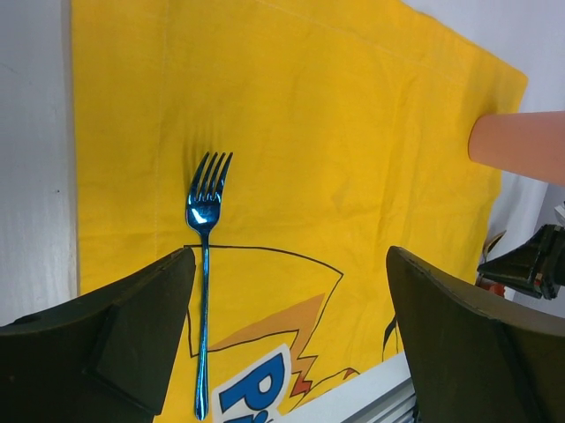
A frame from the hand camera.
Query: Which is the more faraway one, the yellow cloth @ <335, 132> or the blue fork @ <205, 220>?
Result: The yellow cloth
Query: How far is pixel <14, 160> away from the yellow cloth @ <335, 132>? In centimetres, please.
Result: Around 20.9 cm
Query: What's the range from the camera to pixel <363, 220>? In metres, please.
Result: Around 0.332 m
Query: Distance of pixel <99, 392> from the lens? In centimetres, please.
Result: Around 7.7 cm
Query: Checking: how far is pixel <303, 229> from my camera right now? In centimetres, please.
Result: Around 28.5 cm
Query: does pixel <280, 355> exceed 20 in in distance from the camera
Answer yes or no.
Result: No
